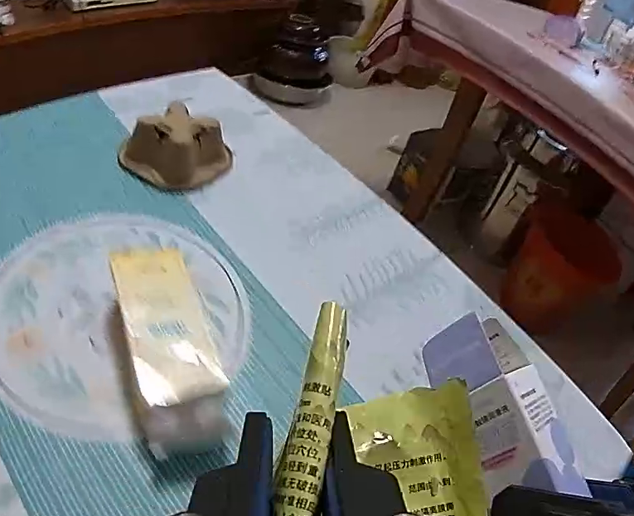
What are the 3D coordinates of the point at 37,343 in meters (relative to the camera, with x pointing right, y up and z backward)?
(-0.184, -0.054, -0.299)

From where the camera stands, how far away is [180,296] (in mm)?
298

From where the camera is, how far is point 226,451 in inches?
11.22

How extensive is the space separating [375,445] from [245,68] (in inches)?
85.00

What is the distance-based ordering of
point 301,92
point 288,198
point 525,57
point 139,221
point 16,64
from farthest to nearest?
point 301,92
point 16,64
point 525,57
point 288,198
point 139,221

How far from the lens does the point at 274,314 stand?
37.0 centimetres

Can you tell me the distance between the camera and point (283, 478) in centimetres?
9.9

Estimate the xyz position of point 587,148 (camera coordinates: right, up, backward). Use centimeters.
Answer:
(56.7, 23.8, -95.0)

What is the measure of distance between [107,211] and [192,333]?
17.9 centimetres

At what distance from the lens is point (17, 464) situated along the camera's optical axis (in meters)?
0.239

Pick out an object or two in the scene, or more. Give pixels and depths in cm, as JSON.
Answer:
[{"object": "brown pulp cup tray", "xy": [176, 147], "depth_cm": 43.0}, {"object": "wooden TV cabinet", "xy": [39, 46], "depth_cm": 137.0}, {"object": "yellow box", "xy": [163, 336], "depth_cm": 27.8}, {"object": "orange bin", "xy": [561, 270], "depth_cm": 124.7}, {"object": "long pink-covered counter", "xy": [578, 87], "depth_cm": 92.4}]

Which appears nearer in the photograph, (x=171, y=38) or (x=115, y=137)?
(x=115, y=137)

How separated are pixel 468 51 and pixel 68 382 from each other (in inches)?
43.75

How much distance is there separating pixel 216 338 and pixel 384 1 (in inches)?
91.70

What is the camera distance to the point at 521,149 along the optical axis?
57.03 inches

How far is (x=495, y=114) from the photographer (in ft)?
5.997

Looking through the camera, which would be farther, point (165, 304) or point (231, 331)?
point (231, 331)

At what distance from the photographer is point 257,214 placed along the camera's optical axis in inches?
17.57
